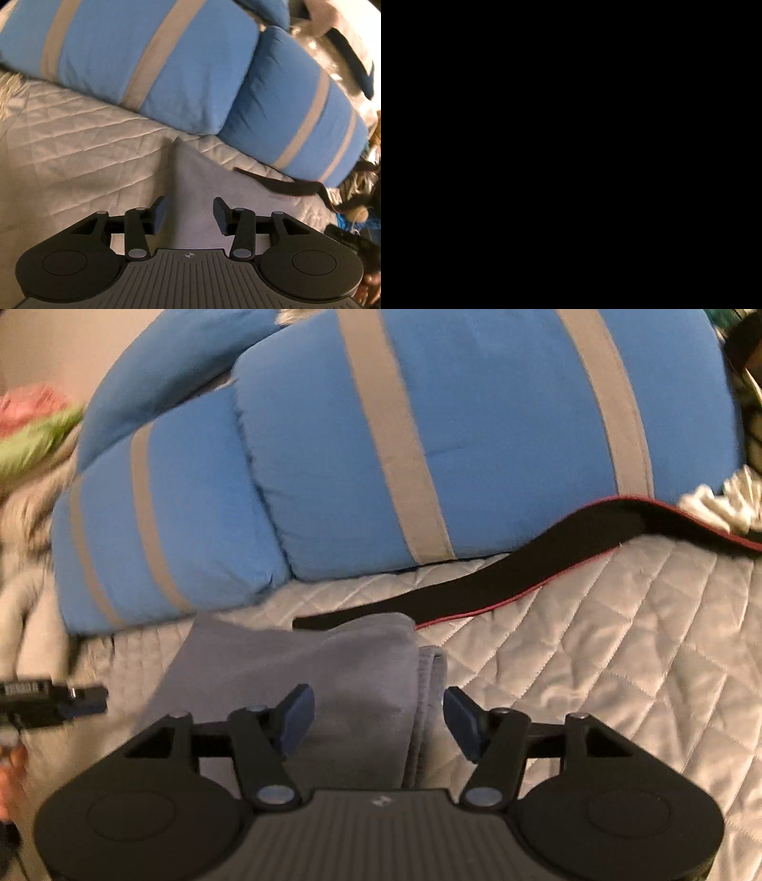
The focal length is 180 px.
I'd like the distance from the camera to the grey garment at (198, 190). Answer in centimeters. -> The depth of the grey garment at (198, 190) is 24.7 cm.
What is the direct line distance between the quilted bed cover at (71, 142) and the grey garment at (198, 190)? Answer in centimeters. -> In the real scene, the quilted bed cover at (71, 142) and the grey garment at (198, 190) are separated by 20.8 cm, point to point.
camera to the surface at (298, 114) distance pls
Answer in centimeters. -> The distance from the camera to the surface at (298, 114) comes out to 36.5 cm.
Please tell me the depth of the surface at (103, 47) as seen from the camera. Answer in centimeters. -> The surface at (103, 47) has a depth from the camera of 23.6 cm.
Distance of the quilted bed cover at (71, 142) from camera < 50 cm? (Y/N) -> Y.
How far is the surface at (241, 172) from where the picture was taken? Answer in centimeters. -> Measured from the camera, the surface at (241, 172) is 35.6 cm away.
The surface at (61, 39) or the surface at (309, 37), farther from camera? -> Checking the surface at (61, 39) against the surface at (309, 37), the farther from the camera turns out to be the surface at (309, 37).
